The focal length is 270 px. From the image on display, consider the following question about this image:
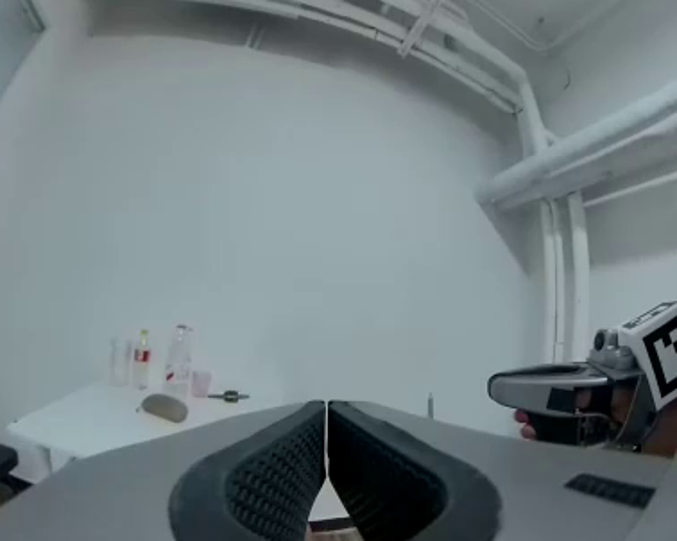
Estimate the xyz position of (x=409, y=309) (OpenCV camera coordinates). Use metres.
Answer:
(0.388, 0.211, 1.452)

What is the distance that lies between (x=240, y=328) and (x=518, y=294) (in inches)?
74.09

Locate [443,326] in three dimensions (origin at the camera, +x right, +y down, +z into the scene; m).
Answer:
(0.614, 0.330, 1.517)

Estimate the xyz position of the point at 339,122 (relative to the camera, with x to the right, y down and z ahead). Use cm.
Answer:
(1.2, -87.7, 148.2)

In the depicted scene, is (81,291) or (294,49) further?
(294,49)

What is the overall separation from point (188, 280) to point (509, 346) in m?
2.017

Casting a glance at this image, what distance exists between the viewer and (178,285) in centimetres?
107.6

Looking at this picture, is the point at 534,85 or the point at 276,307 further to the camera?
the point at 534,85

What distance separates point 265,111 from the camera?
133.8 centimetres

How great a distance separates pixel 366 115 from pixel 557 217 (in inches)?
55.80

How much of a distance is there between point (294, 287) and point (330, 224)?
1.218ft

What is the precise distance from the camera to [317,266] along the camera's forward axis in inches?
51.54

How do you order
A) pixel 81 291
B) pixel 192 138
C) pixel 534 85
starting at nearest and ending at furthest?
pixel 81 291 → pixel 192 138 → pixel 534 85

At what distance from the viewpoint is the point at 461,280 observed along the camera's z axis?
1.612 metres

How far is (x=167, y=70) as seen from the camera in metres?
1.177

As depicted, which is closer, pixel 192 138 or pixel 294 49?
pixel 192 138

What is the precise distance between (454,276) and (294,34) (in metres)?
1.940

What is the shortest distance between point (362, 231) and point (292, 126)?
70.7 centimetres

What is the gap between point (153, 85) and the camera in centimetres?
114.0

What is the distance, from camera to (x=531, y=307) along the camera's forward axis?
1838mm

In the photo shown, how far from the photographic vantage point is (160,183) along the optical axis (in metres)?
1.105

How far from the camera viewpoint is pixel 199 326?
108.3cm

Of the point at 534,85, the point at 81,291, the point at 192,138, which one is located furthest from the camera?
the point at 534,85
